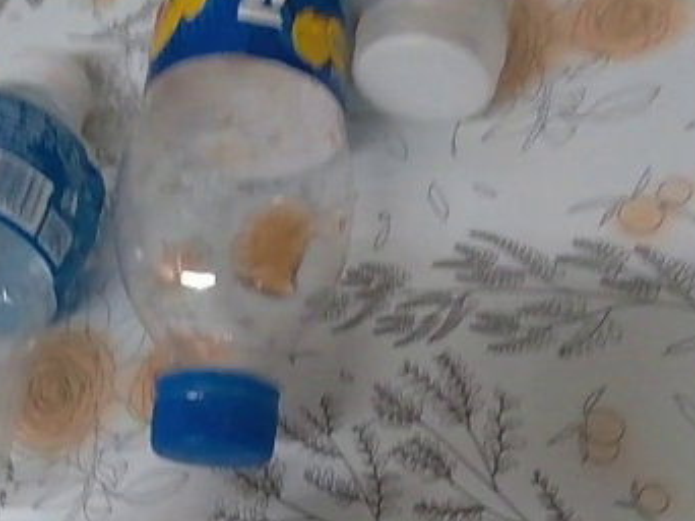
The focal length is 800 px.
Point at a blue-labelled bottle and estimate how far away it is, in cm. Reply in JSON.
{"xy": [236, 169], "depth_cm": 18.7}
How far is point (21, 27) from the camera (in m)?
0.315
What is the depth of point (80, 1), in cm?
31.0
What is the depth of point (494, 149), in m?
0.234
